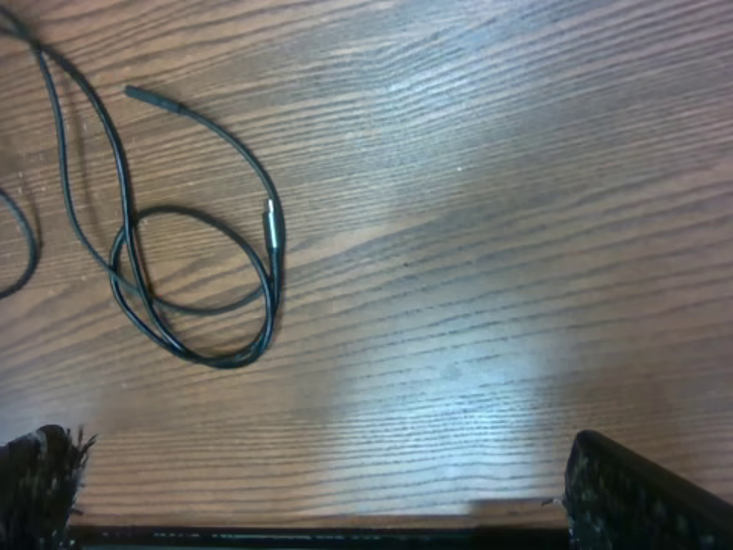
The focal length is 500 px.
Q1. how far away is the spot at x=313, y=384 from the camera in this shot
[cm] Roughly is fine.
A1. 32 cm.

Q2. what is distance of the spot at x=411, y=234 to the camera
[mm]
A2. 279 mm.

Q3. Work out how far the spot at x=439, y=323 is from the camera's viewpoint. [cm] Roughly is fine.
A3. 29 cm.

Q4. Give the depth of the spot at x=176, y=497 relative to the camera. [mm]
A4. 369 mm.

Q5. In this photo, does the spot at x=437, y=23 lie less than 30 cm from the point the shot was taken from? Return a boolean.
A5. True

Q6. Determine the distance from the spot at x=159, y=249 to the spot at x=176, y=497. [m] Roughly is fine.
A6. 0.20 m.

